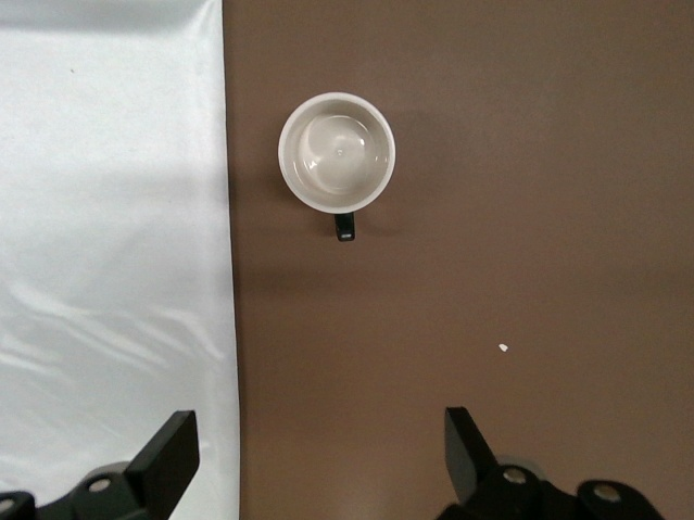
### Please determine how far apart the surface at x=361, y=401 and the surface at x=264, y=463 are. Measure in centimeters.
15.2 cm.

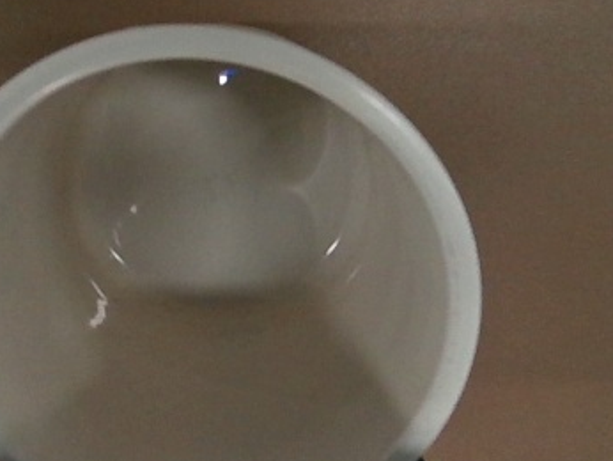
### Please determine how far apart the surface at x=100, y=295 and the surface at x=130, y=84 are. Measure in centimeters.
6.2 cm.

